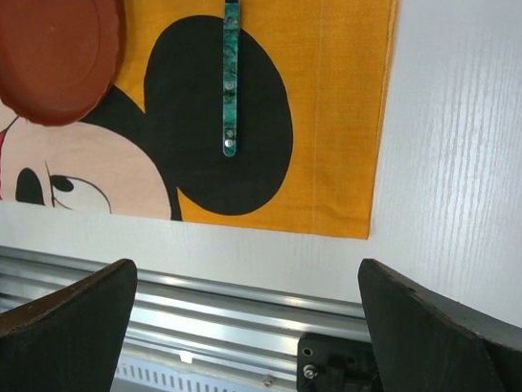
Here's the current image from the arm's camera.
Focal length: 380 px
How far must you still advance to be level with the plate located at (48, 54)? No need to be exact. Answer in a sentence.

Only counting the approach direction, the plate is forward of the fingertip plane by 0.26 metres.

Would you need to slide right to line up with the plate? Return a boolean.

False

